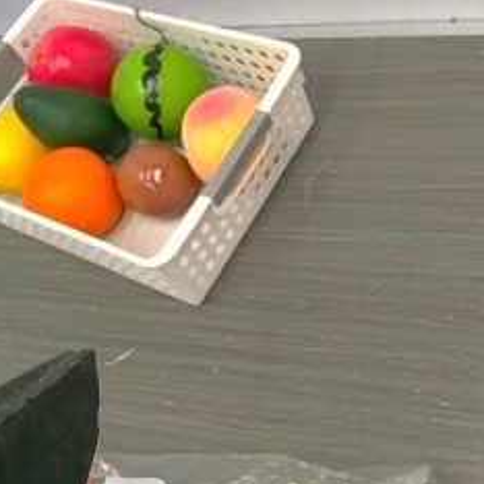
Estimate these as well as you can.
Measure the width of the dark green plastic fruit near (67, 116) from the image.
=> 4.9 centimetres.
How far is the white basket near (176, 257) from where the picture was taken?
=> 56.7 centimetres.
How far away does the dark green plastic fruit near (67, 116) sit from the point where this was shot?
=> 67.1 centimetres.
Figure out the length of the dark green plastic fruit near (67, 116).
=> 9.2 centimetres.
